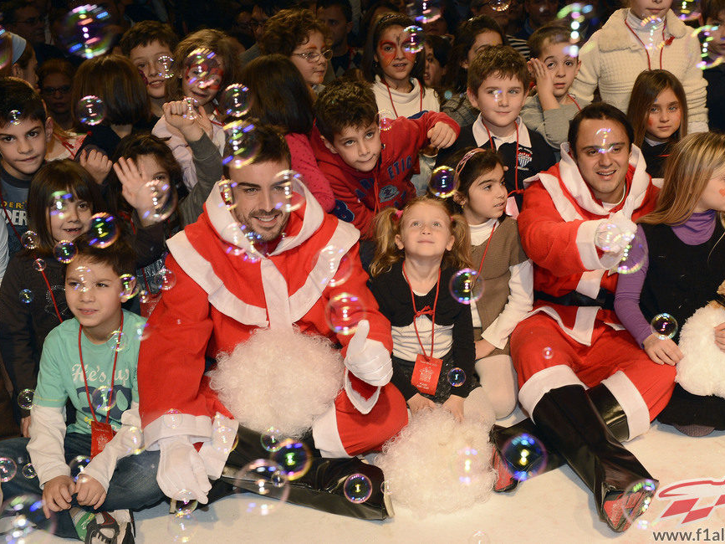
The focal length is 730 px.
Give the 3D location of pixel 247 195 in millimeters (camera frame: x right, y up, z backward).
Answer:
(-426, 285, -2733)

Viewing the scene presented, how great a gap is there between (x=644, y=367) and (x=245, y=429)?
1.53 m

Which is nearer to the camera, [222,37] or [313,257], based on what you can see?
[313,257]

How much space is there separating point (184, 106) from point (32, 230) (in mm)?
817

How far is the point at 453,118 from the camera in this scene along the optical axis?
3967 mm

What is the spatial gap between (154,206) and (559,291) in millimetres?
1719

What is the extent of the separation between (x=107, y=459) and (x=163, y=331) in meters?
0.48

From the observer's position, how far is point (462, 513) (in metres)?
2.50

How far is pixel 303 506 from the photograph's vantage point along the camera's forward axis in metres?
2.61

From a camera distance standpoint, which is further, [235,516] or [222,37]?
[222,37]

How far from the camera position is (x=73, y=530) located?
2.52 meters

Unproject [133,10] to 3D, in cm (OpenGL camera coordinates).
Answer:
(-176, 201, -566)

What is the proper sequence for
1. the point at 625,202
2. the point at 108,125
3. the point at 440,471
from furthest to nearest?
the point at 108,125 > the point at 625,202 > the point at 440,471

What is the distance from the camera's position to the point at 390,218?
3.06 meters

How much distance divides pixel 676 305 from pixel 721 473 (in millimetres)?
666

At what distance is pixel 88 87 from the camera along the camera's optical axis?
3547mm

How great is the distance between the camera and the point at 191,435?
2.55 metres

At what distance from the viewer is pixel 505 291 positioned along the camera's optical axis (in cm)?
323

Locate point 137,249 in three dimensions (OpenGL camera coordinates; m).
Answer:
(-0.93, 0.09, -3.03)

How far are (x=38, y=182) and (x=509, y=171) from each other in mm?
2076

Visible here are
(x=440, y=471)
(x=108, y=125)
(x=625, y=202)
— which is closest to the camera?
(x=440, y=471)

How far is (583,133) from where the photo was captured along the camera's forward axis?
3.05 meters

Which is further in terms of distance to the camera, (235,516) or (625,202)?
(625,202)
